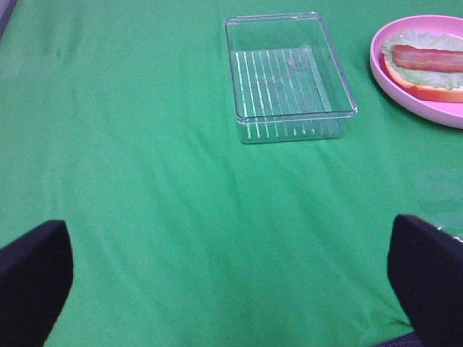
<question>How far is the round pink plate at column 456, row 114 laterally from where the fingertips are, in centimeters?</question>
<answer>Right 26.1 cm.</answer>
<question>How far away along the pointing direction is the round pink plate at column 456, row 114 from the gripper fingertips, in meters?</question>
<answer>0.326 m.</answer>
